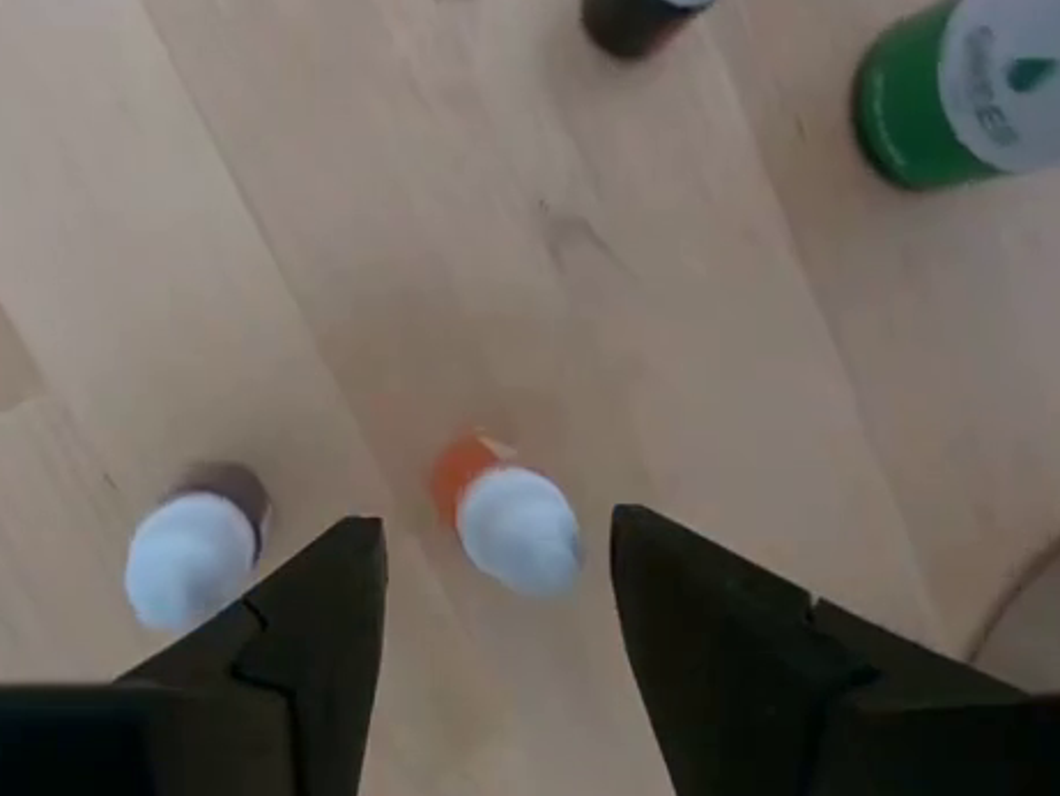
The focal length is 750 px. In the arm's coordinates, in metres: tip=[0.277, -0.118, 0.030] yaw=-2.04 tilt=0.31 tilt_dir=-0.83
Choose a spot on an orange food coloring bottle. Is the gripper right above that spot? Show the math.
Orange food coloring bottle: pixel (500, 516)
Going straight down, the gripper lands at: (503, 535)
Error right in the image ≈ -0.001 m
Error up in the image ≈ 0.004 m
Image right, in the arm's axes = (cos(yaw), sin(yaw)) = (cos(-2.04), sin(-2.04)) = (-0.452, -0.892)
Image up, in the arm's axes = (-sin(yaw), cos(yaw)) = (0.892, -0.452)
Move = error right × image right + error up × image up = -0.001 × (-0.452, -0.892) + 0.004 × (0.892, -0.452) = (0.004, -0.001) m
Goal = tip + move = (0.277, -0.118) + (0.004, -0.001) = (0.281, -0.119) m
Length of the move = √(0.004² + (-0.001)²) = 0.004 m
Lined up (within 0.02 m)? 0.004 < 0.02, so yes
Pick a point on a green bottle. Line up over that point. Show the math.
Green bottle: pixel (989, 81)
Going straight down, the gripper lands at: (503, 535)
Error right in the image ≈ 0.081 m
Error up in the image ≈ 0.071 m
Image right, in the arm's axes = (cos(yaw), sin(yaw)) = (cos(-2.04), sin(-2.04)) = (-0.452, -0.892)
Image up, in the arm's axes = (-sin(yaw), cos(yaw)) = (0.892, -0.452)
Move = error right × image right + error up × image up = 0.081 × (-0.452, -0.892) + 0.071 × (0.892, -0.452) = (0.027, -0.104) m
Goal = tip + move = (0.277, -0.118) + (0.027, -0.104) = (0.304, -0.222) m
Length of the move = √(0.027² + (-0.104)²) = 0.107 m
Lined up to begin with (within 0.02 m)? 0.107 ≥ 0.02, so no
